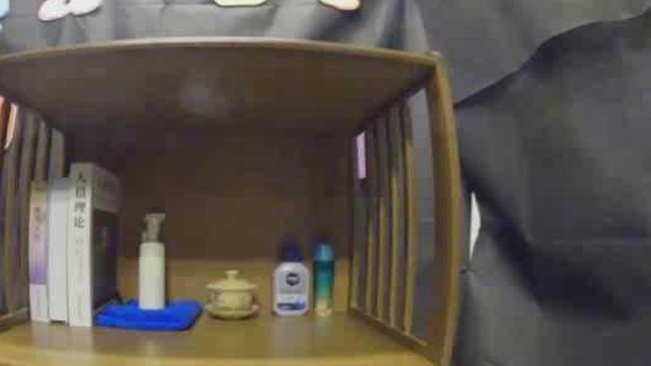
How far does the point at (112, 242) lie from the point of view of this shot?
65.1 cm from the camera.
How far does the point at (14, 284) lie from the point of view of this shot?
46.3 cm from the camera.
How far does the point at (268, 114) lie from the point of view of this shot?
66.5 cm from the camera.
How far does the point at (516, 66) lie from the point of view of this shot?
90.7 cm from the camera.
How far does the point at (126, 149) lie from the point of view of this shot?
76.7 cm from the camera.
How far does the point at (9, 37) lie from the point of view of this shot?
99.8 cm from the camera.
